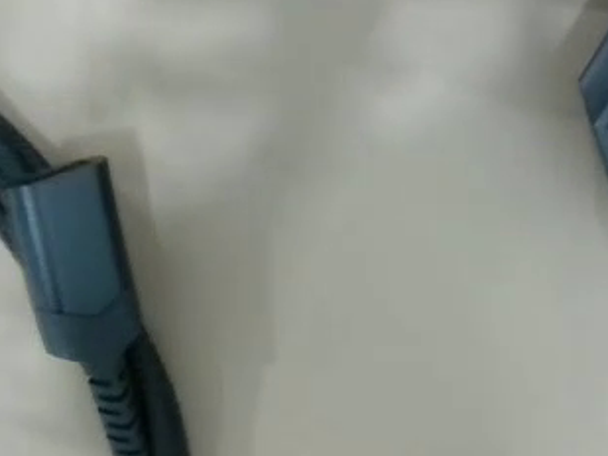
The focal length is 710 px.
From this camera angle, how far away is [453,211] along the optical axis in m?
0.131

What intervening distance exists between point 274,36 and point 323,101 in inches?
0.59

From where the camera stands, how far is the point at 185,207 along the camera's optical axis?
0.135 meters

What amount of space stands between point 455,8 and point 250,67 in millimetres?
38

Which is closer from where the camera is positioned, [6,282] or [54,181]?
[54,181]

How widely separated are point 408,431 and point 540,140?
0.210ft

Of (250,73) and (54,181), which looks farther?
(250,73)

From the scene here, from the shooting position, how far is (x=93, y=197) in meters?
0.111

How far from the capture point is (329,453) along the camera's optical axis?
0.143 meters

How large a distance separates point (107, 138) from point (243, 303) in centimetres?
4.1

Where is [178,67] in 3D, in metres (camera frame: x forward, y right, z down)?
(0.130, -0.024, -0.030)

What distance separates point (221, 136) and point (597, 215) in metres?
0.072

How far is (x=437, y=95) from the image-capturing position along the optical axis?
0.127 metres

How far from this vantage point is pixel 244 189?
0.437ft

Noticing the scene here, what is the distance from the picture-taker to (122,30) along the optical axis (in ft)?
0.423

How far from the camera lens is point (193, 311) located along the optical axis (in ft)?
0.455

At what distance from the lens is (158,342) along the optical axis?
0.141m

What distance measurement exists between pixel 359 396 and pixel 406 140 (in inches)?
2.02

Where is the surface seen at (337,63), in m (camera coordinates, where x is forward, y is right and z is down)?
(0.127, 0.005, -0.030)

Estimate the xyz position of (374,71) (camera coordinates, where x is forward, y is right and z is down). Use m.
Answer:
(0.127, 0.012, -0.028)
